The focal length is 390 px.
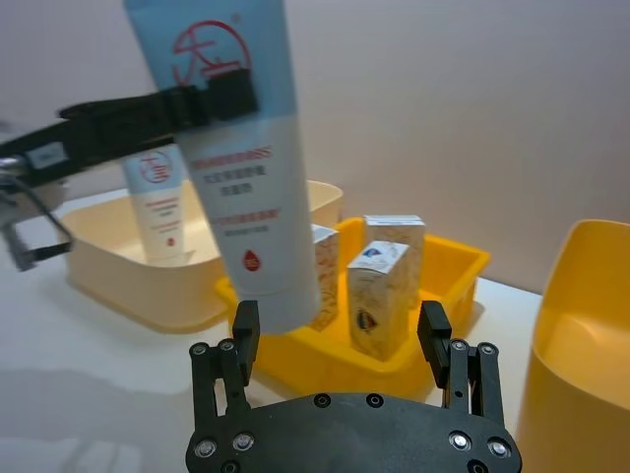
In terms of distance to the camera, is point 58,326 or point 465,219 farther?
point 465,219

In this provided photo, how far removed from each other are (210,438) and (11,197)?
18.0 centimetres

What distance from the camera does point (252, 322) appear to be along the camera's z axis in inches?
6.18

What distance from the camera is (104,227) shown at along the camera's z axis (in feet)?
1.736

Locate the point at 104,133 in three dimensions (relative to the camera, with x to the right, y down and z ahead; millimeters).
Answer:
(-92, -45, 167)

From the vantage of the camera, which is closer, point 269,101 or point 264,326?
point 269,101

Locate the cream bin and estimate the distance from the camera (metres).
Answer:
(109, 271), 0.399 metres

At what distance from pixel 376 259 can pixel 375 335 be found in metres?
0.064

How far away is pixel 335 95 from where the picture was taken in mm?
570

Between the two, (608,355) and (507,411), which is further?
(608,355)

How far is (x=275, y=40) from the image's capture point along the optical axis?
0.543 feet

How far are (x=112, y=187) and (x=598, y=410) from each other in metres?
0.843

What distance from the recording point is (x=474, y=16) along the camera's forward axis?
431 mm

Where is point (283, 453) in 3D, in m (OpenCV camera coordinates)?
(-0.009, 0.060, 0.106)

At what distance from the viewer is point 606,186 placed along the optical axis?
16.15 inches

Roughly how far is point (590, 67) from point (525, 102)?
64 mm

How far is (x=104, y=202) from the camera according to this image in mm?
525

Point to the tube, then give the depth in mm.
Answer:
(247,148), 175 mm

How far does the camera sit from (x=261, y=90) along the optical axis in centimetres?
16.9
